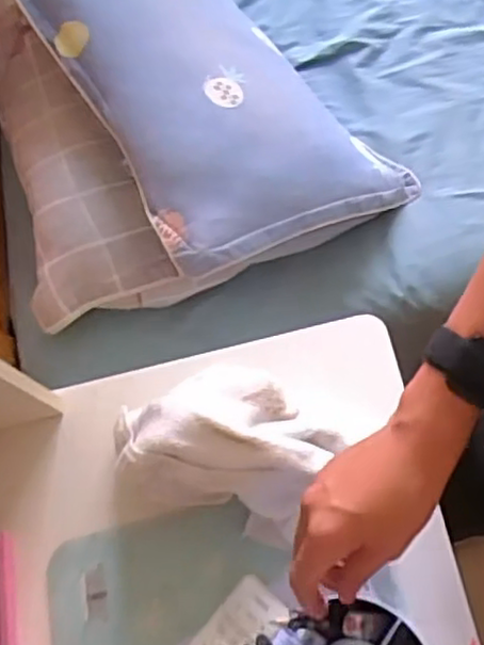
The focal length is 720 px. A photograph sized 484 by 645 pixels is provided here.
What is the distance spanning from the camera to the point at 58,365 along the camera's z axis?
3.038ft

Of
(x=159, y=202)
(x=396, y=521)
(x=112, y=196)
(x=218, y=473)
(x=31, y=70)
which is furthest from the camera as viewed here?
(x=31, y=70)

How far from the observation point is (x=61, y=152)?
94.9 cm

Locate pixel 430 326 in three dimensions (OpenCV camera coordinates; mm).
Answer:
(260, 6, 986)

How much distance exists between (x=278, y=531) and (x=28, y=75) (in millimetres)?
763

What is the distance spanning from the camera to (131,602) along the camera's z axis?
64.9 centimetres

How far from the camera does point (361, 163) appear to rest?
988 millimetres

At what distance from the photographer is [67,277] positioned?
0.898 m

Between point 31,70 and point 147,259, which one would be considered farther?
point 31,70

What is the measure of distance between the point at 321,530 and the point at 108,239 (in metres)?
0.549

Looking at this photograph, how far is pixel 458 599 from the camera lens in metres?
0.604

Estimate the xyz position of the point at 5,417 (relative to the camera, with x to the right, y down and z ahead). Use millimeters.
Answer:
(-212, 82, 696)

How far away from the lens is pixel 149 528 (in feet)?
2.168

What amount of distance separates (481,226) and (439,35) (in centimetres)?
37.0

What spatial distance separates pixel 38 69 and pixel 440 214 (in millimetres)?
620

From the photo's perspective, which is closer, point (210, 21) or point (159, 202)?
point (159, 202)

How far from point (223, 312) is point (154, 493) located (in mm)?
363

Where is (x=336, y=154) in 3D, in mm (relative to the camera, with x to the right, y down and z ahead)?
(130, -234, 973)

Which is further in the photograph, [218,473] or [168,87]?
[168,87]

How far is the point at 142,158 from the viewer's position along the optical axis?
2.787 feet

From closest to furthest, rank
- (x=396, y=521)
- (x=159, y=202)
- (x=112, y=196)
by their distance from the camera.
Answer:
(x=396, y=521) < (x=159, y=202) < (x=112, y=196)

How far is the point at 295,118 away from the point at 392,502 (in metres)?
0.661

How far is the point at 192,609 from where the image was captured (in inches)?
25.25
